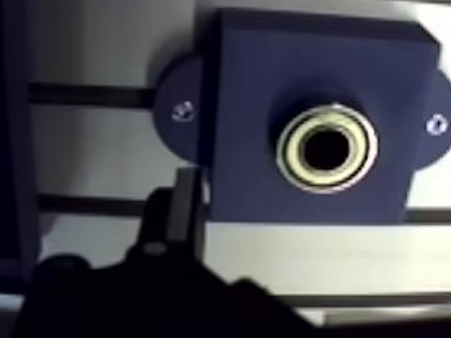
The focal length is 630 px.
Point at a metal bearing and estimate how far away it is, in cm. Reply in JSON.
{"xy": [325, 149], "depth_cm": 21.3}
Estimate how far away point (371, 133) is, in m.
0.209
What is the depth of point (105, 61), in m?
0.227
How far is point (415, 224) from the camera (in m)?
0.269
